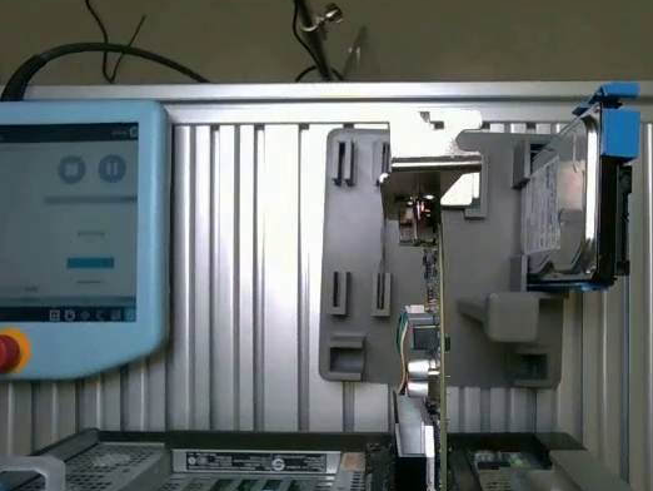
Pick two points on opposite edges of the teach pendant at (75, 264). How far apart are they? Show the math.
Real size ≈ 22.5 cm
Opposite edges: (75, 102), (75, 377)
Apparent size = 377 − 102 = 275 px
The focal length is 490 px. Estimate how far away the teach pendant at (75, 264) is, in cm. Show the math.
Distance = focal length × real size / apparent size = 490 × 22.5 / 275 = 40.1 cm
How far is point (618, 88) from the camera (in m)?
0.26
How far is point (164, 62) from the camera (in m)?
0.55
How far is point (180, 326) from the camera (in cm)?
43.0
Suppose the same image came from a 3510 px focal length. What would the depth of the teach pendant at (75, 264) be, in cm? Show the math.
Distance = focal length × real size / apparent size = 3510 × 22.5 / 275 = 287.2 cm
